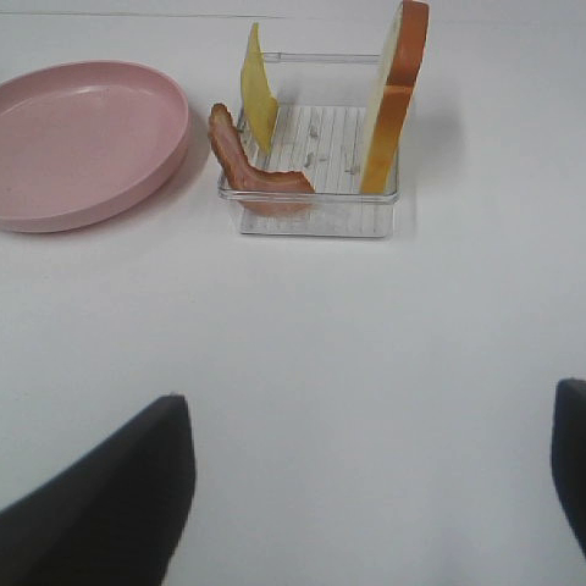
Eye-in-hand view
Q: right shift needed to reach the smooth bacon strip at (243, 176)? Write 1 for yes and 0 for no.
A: 0
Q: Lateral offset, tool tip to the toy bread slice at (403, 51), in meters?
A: Right: 0.033 m
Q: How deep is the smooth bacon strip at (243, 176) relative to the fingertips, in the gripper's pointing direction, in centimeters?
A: 34.5 cm
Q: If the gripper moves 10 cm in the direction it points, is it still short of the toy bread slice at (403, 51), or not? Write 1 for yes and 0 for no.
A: 1
